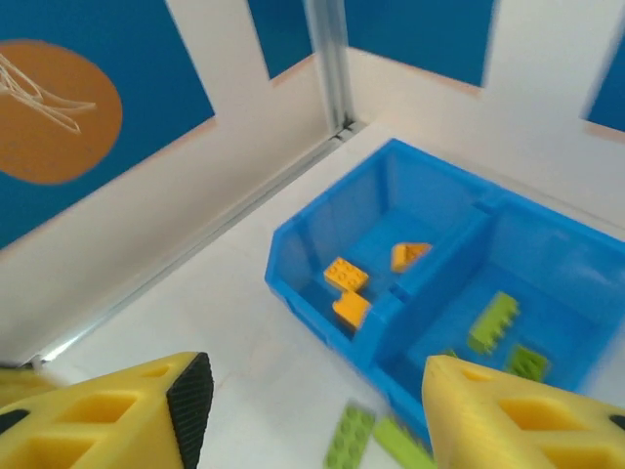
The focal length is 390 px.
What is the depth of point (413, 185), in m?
0.503
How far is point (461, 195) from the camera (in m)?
0.449
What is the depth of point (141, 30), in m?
0.450
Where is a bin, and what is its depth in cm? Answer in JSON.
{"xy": [312, 249], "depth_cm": 48.2}
